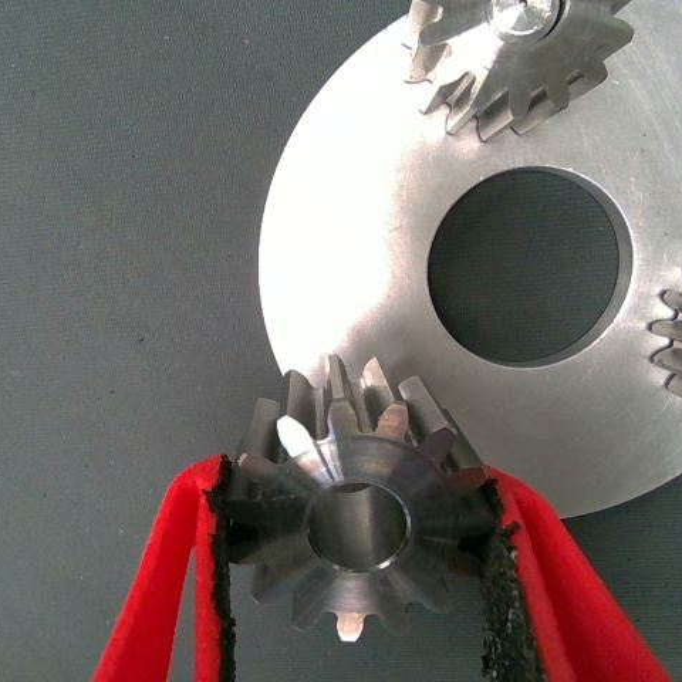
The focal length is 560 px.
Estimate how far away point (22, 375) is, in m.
0.160
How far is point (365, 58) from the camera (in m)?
0.128
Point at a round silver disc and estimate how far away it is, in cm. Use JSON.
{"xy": [581, 422], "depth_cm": 14.1}
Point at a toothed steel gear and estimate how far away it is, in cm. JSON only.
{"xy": [354, 503], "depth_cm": 8.5}
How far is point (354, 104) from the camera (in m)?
0.130
